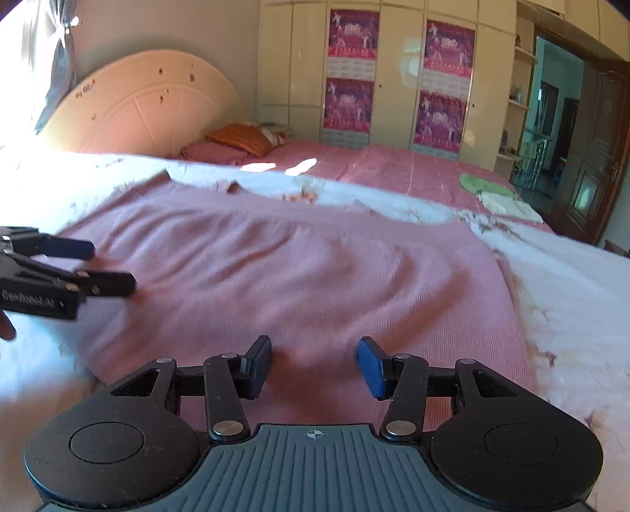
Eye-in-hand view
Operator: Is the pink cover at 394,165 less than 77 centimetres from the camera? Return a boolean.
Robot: False
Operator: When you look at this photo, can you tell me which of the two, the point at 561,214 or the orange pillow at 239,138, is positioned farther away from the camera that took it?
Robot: The point at 561,214.
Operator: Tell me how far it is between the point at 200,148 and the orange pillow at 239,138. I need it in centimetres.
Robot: 24.4 centimetres.
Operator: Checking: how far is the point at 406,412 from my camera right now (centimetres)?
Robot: 6.5 centimetres.
